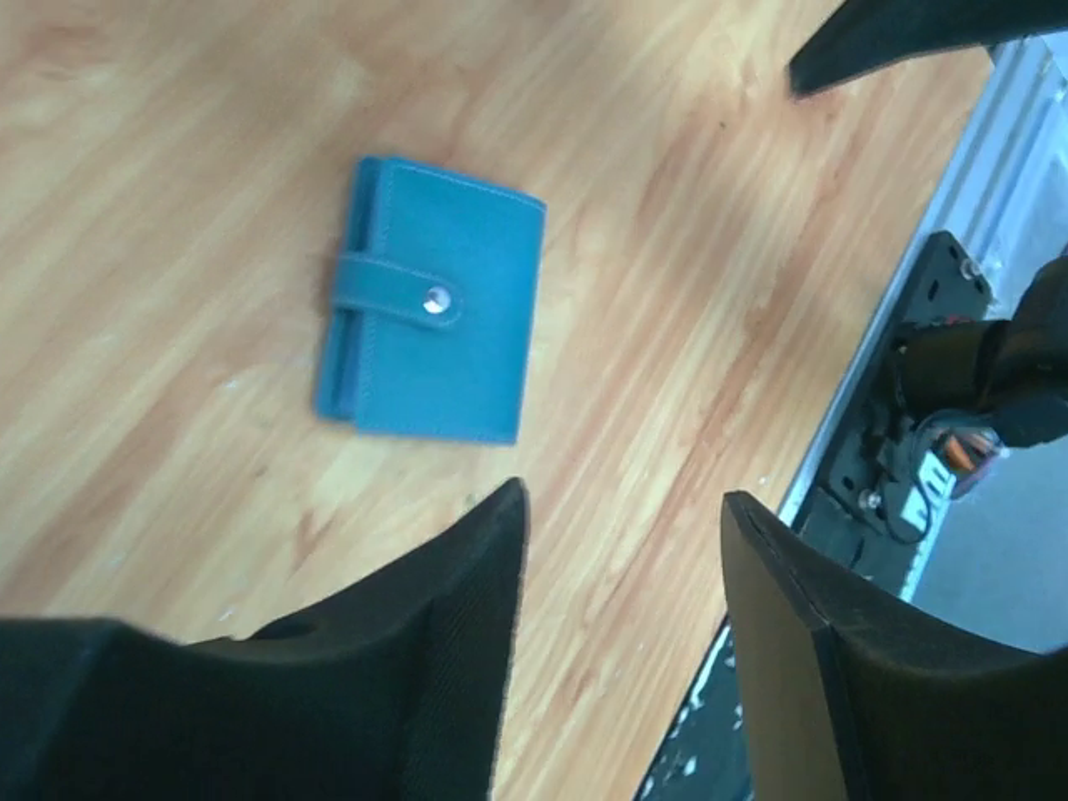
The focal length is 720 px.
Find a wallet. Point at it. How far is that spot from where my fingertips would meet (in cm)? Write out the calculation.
Where the fingertips would meet: at (625, 497), depth ≈ 14.9 cm
Wallet: at (426, 346), depth ≈ 27.6 cm
Ahead = object depth − fingertip depth = 27.6 − 14.9 = 12.7 cm
Right of the fingertips ≈ -7.7 cm
Down from the fingertips ≈ -4.2 cm
Total distance = √(ahead² + right² + down²) = √(12.7² + (-7.7)² + (-4.2)²) = 15.4 cm
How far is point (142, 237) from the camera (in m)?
0.247
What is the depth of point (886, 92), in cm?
45.8
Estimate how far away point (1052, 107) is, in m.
0.564
